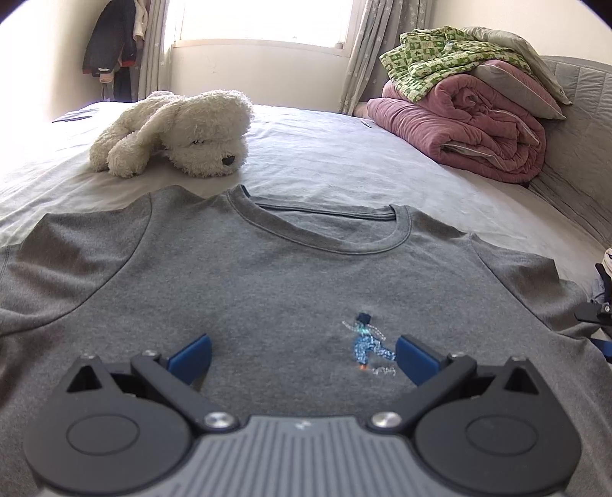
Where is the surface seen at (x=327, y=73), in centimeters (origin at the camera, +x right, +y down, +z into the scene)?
(20.6, -158.6, 191.6)

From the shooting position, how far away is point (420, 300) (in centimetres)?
20.8

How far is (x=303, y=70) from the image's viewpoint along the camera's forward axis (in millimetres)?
1896

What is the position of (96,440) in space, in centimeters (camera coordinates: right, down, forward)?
(-4.6, 3.9, 4.3)

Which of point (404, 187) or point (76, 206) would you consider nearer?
point (76, 206)

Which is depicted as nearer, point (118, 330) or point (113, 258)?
point (118, 330)

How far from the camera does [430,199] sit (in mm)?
418

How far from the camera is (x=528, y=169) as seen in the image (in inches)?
28.82

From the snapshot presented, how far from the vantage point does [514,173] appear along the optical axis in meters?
0.733

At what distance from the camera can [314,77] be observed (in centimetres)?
193.6

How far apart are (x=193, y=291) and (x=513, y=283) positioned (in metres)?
0.301

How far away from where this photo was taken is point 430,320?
0.191 meters

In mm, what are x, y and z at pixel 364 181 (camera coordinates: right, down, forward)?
(98, -137, 425)

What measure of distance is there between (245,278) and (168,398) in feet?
0.445

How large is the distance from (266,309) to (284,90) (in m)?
2.334

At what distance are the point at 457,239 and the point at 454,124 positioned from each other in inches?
23.20

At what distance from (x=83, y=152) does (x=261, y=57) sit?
80.80 inches

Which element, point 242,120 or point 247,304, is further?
point 242,120

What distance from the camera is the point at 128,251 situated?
0.627ft

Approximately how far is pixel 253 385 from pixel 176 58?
8.504ft

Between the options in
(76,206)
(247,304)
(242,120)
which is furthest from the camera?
(242,120)

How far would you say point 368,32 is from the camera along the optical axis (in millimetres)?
1577

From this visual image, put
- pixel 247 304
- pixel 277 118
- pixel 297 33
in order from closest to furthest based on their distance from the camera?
pixel 247 304
pixel 277 118
pixel 297 33
